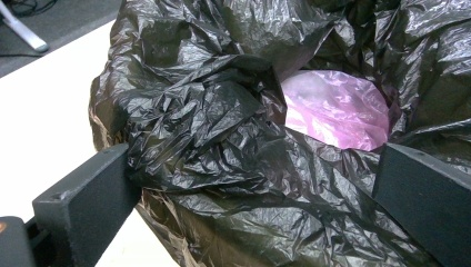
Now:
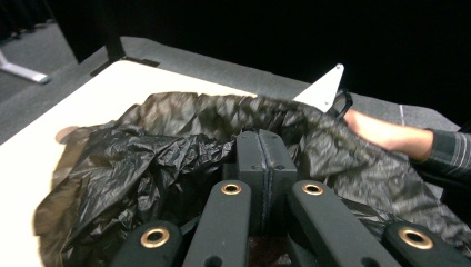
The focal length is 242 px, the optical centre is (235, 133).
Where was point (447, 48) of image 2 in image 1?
out of view
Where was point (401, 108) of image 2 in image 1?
out of view
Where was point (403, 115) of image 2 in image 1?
out of view
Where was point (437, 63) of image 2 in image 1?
out of view
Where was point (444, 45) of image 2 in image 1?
out of view
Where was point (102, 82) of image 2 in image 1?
out of view
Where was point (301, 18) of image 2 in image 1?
out of view
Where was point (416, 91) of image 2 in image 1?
out of view
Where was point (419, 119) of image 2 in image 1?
out of view
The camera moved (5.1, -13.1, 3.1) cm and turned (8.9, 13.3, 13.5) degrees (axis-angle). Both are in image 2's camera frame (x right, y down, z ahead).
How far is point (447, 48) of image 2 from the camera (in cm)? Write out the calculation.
Same point in image 1: out of view, so can't triangulate
Depth by eye: about 112.6 cm
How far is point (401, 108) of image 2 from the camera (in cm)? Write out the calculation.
Same point in image 1: out of view, so can't triangulate
Depth by eye: about 145.6 cm
